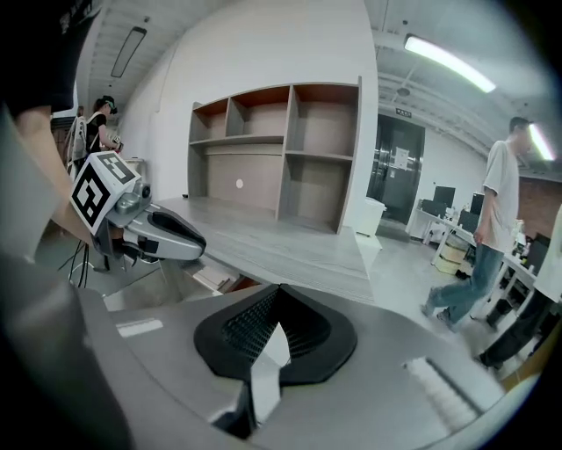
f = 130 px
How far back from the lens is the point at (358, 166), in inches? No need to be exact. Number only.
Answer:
20
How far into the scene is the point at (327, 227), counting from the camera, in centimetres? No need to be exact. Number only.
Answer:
55
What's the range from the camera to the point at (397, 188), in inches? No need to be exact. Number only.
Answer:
99
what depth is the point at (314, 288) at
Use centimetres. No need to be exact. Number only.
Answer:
23
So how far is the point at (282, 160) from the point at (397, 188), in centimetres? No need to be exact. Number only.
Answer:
345
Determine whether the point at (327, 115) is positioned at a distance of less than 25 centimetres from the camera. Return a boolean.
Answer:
false
